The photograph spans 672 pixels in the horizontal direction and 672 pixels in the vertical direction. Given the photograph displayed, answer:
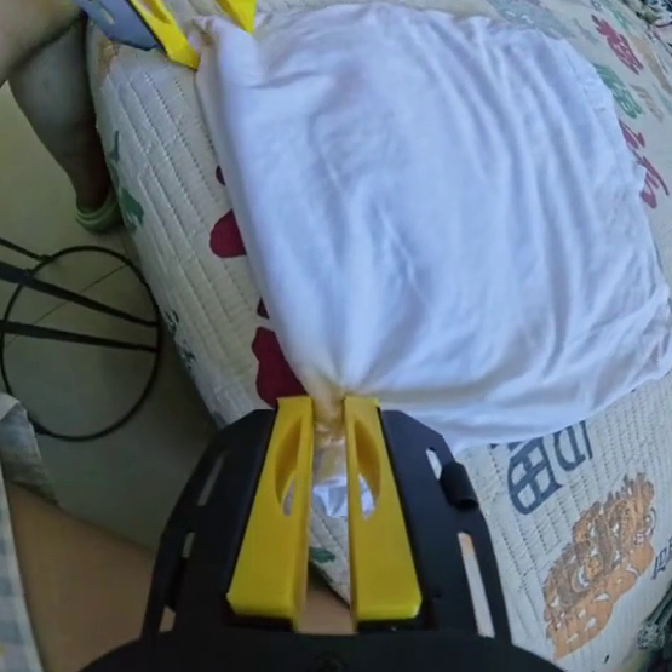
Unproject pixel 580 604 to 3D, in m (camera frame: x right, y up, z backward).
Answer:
(0.217, -0.216, -0.183)

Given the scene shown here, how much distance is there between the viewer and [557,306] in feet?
0.595

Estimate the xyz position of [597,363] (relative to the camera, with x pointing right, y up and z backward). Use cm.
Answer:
(17.3, -1.0, -18.7)

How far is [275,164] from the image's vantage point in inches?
6.22

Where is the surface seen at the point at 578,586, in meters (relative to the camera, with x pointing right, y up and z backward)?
(0.204, -0.192, -0.184)

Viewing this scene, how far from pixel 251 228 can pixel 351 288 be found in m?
0.054

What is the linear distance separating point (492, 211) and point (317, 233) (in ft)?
0.333

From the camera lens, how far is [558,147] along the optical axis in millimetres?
197

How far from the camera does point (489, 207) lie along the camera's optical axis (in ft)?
0.588

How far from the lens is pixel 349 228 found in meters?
0.158

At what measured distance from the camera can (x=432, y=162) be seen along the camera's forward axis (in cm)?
17.4

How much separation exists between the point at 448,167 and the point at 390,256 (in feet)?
0.225

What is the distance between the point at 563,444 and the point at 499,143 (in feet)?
0.651

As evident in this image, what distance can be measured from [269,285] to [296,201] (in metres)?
0.043

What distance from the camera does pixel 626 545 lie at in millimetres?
198

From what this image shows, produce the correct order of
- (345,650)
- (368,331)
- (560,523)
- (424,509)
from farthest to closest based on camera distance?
(560,523) → (368,331) → (424,509) → (345,650)

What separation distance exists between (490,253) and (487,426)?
0.307 feet

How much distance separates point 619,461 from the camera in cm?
20.2

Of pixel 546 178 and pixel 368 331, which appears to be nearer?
pixel 368 331

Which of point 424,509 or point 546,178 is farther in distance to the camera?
point 546,178

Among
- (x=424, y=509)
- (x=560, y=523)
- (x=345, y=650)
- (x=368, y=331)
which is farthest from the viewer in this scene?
(x=560, y=523)

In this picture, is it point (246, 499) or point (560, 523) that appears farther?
point (560, 523)

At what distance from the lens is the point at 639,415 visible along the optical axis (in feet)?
0.697
